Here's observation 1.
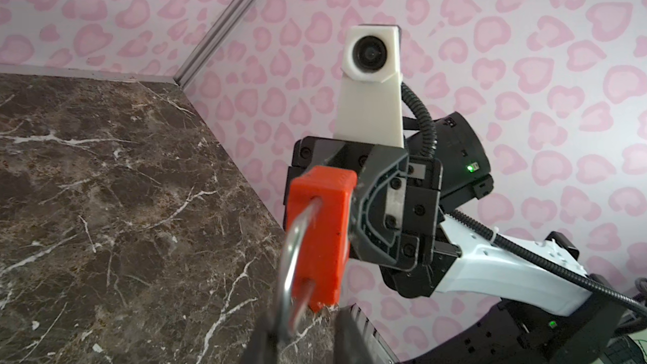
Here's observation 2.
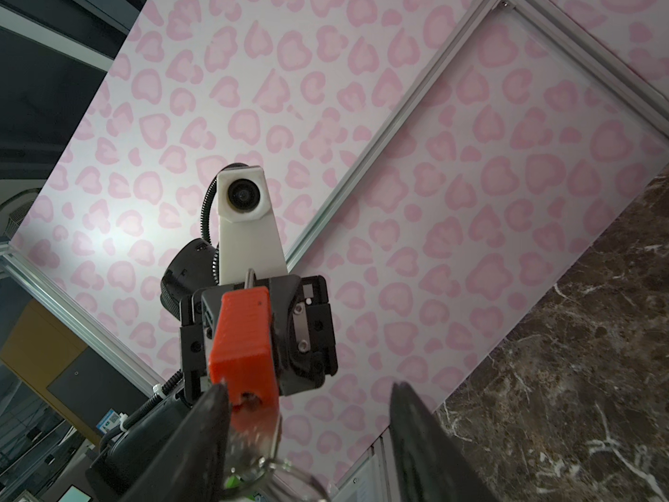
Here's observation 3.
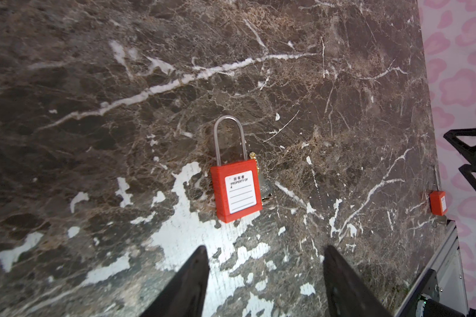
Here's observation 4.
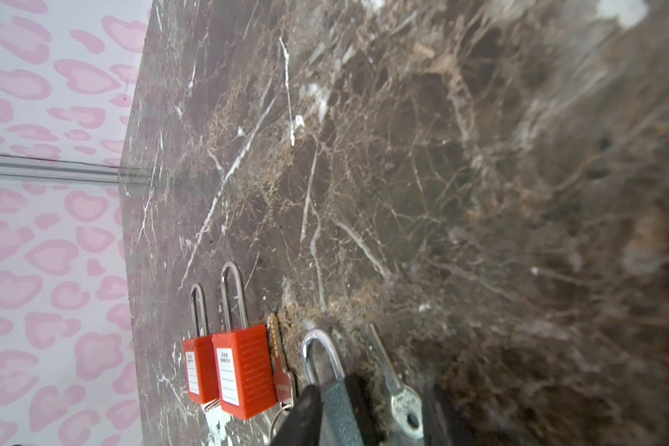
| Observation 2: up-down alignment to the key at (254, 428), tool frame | Down 2 centimeters |
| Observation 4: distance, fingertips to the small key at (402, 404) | 2 centimeters |
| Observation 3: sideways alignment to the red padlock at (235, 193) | Left 2 centimeters |
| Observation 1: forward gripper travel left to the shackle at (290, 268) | 1 centimeter |
